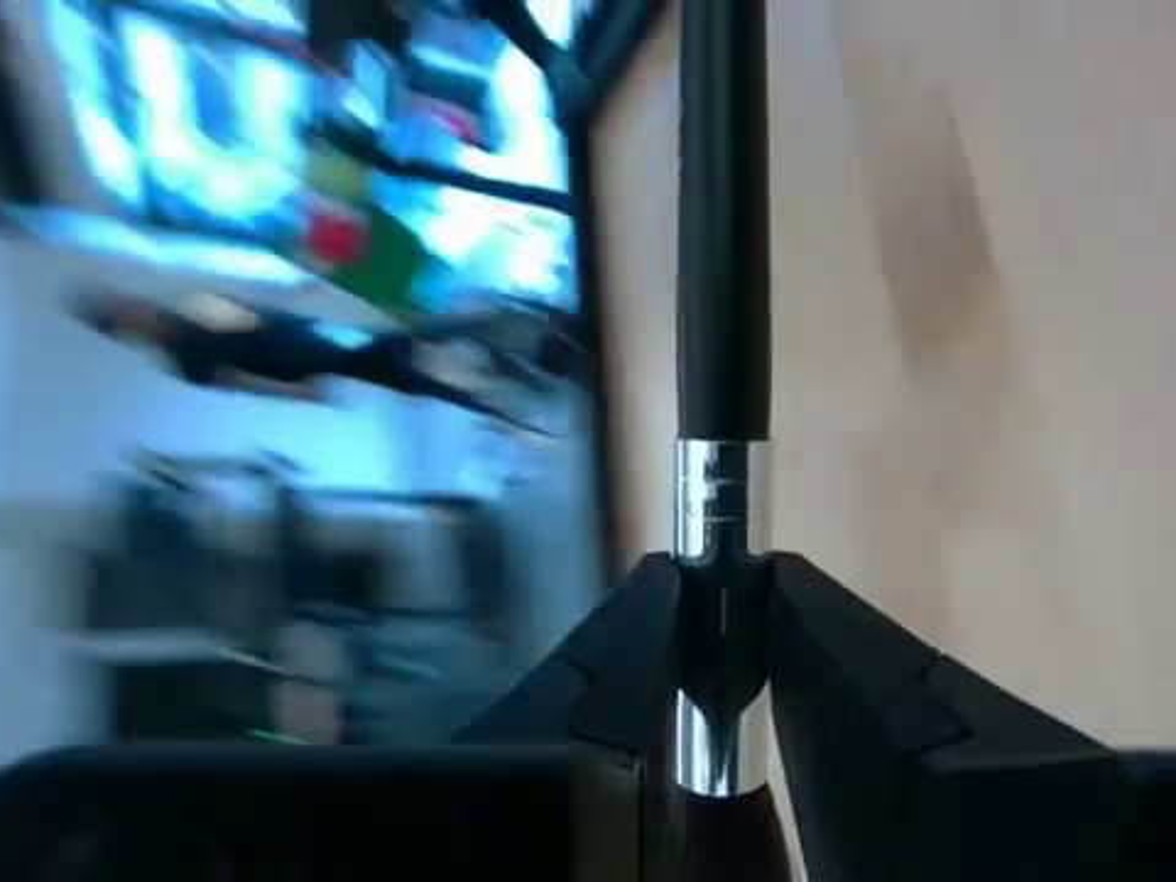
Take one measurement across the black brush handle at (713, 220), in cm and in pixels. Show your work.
Actual size ≈ 1.1 cm
Endpoints: (679, 220), (768, 220)
Size in pixels = 768 - 679 = 89 px
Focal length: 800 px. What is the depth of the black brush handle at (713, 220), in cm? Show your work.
Distance from the camera = focal length * actual size / size in pixels = 800 * 1.1 / 89 = 9.9 cm
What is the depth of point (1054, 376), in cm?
24.3
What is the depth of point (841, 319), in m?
0.335
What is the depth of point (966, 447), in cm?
27.0
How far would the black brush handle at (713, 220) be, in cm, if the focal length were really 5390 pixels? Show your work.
Distance from the camera = focal length * actual size / size in pixels = 5390 * 1.1 / 89 = 66.6 cm
